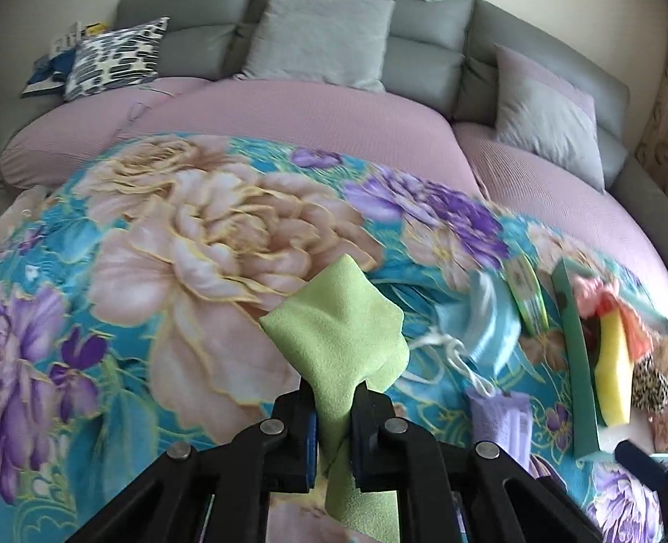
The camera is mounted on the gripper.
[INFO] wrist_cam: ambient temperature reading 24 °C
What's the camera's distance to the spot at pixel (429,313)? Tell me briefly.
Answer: 23.0 centimeters or so.
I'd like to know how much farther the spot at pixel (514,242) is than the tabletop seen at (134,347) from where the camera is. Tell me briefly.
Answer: Roughly 15.0 centimeters farther from the camera.
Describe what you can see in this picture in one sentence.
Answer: A black gripper is in front of a surface with a colourful floral cover, where a face mask, some small packets and a box of items lie, with a sofa and cushions behind.
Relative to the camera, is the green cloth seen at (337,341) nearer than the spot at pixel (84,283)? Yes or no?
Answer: yes
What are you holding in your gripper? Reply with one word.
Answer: Cloth
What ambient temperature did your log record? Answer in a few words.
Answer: 24 °C
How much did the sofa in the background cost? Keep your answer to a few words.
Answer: Can't tell from the photo.
